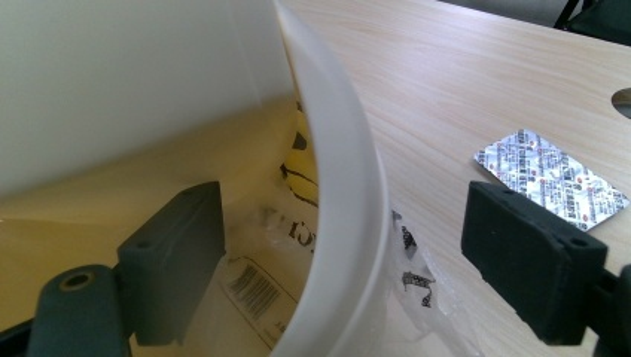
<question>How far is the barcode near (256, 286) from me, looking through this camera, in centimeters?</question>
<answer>Roughly 22cm.</answer>
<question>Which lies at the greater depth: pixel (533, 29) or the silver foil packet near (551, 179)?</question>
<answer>I'd go with pixel (533, 29).</answer>
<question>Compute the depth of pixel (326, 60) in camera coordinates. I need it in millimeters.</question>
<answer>Somewhere near 70mm.</answer>
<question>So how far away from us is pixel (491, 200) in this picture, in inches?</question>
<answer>3in, roughly.</answer>
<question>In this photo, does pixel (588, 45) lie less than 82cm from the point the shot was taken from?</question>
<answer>yep</answer>
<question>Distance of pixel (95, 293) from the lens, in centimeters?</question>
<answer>I'd estimate 6cm.</answer>
